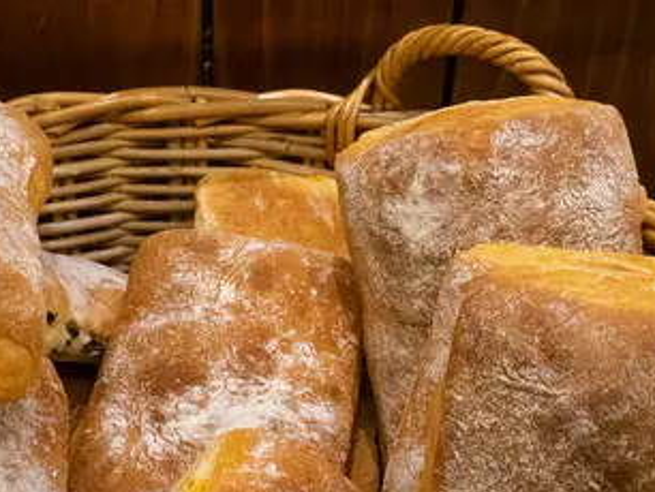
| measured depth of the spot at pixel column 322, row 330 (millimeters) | 821 |
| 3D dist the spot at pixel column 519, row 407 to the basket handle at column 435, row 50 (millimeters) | 224 |
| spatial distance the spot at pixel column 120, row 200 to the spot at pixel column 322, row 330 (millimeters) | 158 |
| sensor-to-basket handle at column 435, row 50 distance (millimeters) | 845 |
